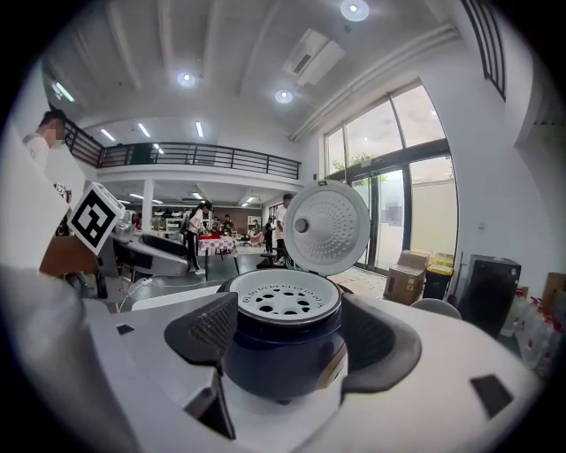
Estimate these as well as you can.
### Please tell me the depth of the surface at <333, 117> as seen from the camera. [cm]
Roughly 351 cm.

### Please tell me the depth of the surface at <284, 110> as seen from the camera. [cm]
Roughly 420 cm.

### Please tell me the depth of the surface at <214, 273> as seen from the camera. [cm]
Roughly 266 cm.

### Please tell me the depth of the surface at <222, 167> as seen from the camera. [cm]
Roughly 405 cm.

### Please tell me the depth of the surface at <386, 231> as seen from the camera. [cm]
Roughly 263 cm.

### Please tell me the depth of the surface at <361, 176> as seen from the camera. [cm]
Roughly 320 cm.

